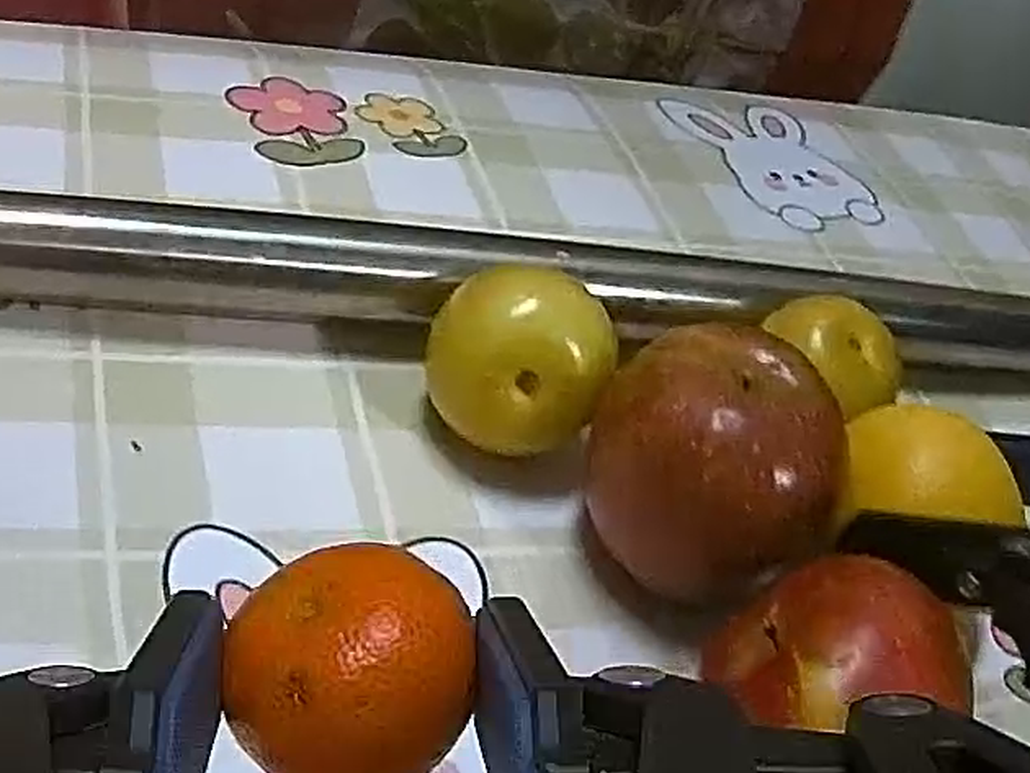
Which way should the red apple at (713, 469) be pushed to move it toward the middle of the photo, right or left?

Left

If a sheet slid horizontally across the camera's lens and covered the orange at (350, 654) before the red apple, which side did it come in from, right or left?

Left

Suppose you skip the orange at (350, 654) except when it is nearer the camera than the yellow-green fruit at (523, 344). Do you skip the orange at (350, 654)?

No

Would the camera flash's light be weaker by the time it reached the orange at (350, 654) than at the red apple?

No

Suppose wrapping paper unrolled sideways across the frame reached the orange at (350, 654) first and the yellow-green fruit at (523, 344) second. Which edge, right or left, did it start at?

Left

